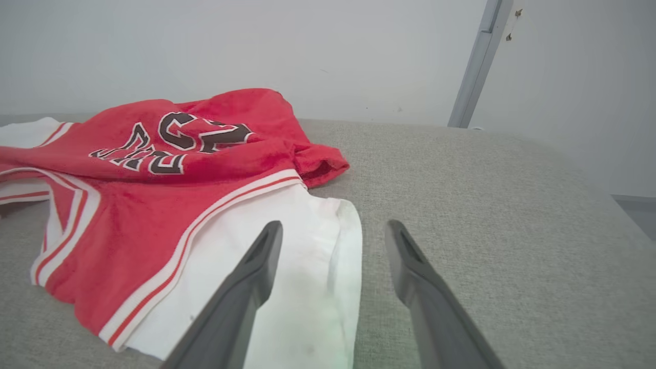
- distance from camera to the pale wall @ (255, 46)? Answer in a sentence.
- I'd estimate 459 mm.
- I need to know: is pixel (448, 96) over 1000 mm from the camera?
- nope
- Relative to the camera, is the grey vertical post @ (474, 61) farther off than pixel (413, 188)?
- yep
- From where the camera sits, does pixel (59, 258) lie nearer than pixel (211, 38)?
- yep
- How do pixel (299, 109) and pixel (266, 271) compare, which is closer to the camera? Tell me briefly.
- Pixel (266, 271), by the look of it.
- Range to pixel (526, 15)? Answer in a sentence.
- Pixel (526, 15) sits about 423 mm away.
